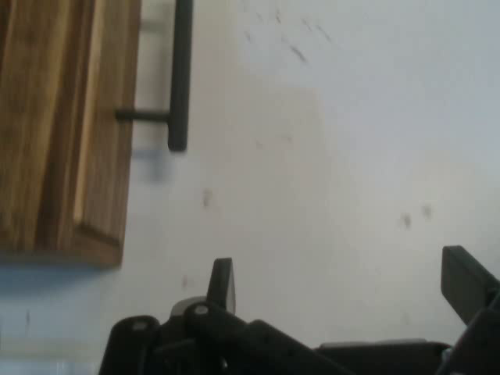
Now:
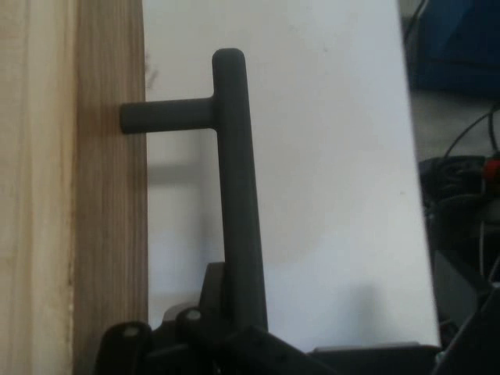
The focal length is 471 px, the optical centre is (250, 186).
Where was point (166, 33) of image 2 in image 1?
out of view
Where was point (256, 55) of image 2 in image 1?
out of view
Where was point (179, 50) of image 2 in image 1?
out of view
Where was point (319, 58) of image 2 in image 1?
out of view
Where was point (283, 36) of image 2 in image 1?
out of view
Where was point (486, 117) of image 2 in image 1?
out of view
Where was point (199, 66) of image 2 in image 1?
out of view
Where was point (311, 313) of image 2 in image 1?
[466, 114]
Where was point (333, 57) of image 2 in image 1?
out of view
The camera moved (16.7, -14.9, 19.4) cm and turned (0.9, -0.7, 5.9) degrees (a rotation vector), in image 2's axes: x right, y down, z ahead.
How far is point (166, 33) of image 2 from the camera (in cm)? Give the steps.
Same point in image 1: out of view, so can't triangulate
Estimated depth ≈ 29.5 cm
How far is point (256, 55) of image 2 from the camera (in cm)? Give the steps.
Same point in image 1: out of view, so can't triangulate
Estimated depth ≈ 29.0 cm
